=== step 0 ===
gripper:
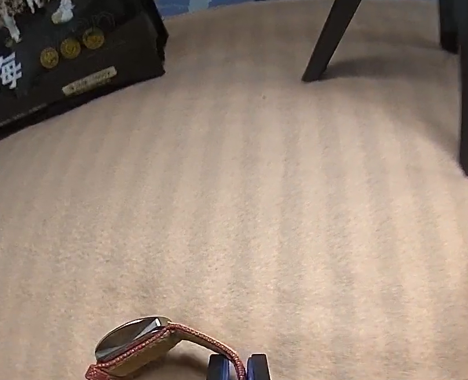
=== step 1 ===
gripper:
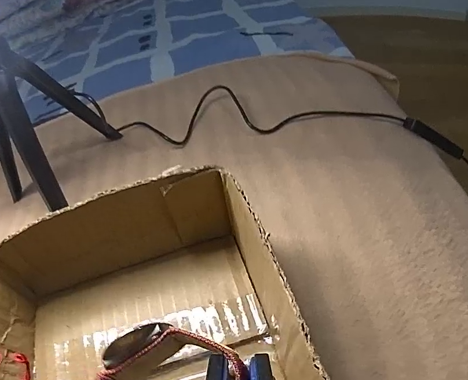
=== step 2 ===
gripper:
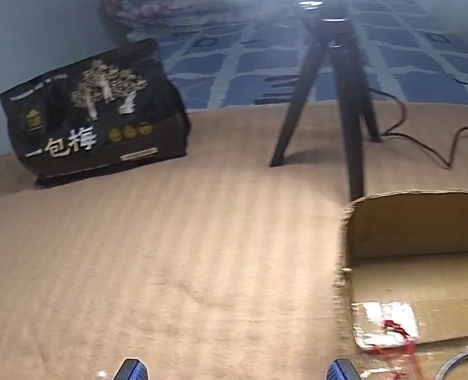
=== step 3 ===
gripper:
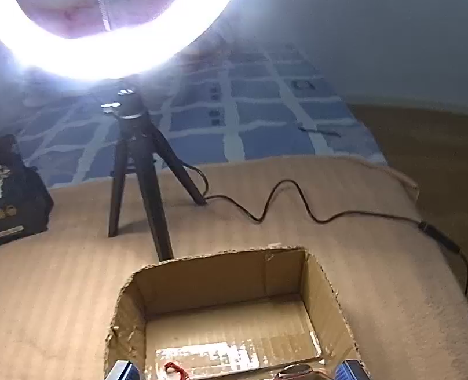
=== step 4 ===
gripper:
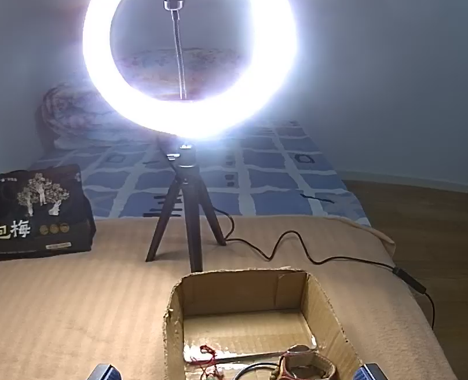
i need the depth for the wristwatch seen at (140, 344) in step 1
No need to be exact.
The wristwatch seen at (140, 344) in step 1 has a depth from the camera of 11 cm.
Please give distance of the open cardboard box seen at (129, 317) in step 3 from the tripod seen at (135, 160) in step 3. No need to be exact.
distance from the open cardboard box seen at (129, 317) in step 3 to the tripod seen at (135, 160) in step 3 is roughly 16 cm
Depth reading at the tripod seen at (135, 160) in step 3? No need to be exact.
The z-distance from the camera to the tripod seen at (135, 160) in step 3 is 35 cm.
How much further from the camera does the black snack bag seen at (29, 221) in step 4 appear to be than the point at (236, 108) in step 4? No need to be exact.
The depth offset of the black snack bag seen at (29, 221) in step 4 relative to the point at (236, 108) in step 4 is 11 cm.
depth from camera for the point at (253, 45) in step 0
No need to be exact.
The depth at the point at (253, 45) in step 0 is 26 cm.
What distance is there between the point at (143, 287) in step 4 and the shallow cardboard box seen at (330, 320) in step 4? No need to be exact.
As the crow flies, the point at (143, 287) in step 4 to the shallow cardboard box seen at (330, 320) in step 4 is 27 cm.
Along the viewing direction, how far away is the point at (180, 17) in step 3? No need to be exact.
Along the camera's viewing axis, the point at (180, 17) in step 3 is 27 cm out.
